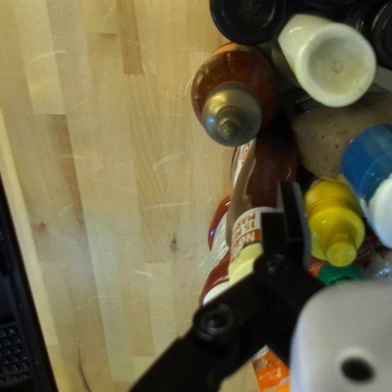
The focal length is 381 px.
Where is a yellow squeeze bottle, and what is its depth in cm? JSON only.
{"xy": [332, 213], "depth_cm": 23.6}
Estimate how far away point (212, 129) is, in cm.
19.4
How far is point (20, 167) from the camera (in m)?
0.363
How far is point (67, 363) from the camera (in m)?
0.471
